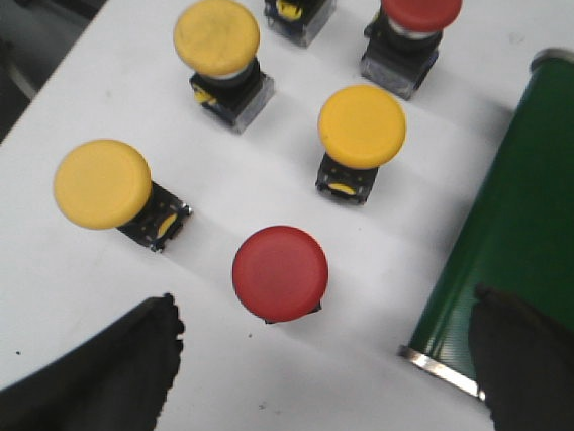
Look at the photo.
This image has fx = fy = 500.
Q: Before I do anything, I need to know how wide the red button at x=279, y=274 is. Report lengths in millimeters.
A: 38 millimeters
